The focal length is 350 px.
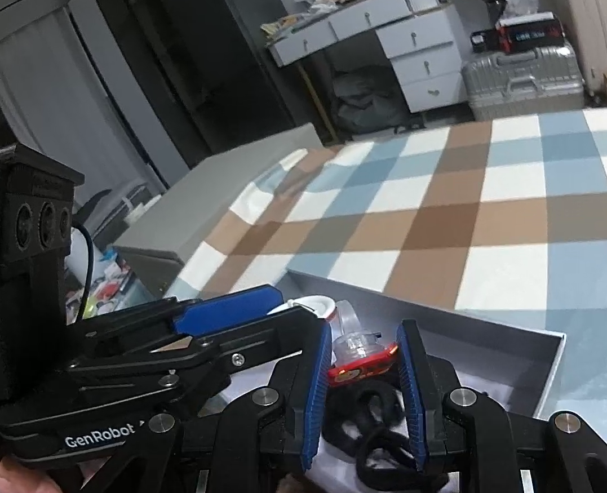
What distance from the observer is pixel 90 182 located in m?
2.838

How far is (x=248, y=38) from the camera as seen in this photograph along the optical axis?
1.691 metres

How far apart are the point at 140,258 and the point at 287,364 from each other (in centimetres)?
60.7

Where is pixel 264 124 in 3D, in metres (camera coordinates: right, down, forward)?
(-0.261, -0.757, 2.078)

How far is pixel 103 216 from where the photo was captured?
156.0 cm

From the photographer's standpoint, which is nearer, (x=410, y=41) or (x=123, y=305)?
(x=123, y=305)

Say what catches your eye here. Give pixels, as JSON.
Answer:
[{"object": "box", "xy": [548, 373]}]

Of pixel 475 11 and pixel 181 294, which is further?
pixel 475 11

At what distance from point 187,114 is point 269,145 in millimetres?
2150

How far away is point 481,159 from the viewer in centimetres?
34.3

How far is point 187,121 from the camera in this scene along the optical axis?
2.509 m

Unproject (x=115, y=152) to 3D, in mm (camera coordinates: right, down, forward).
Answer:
(-1882, -888, 2978)

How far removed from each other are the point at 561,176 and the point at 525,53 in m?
1.058

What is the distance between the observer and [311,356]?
9.7cm

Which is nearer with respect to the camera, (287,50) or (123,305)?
(123,305)

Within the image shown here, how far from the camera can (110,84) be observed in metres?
2.561

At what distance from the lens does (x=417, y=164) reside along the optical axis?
1.321ft

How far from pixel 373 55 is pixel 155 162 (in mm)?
2200
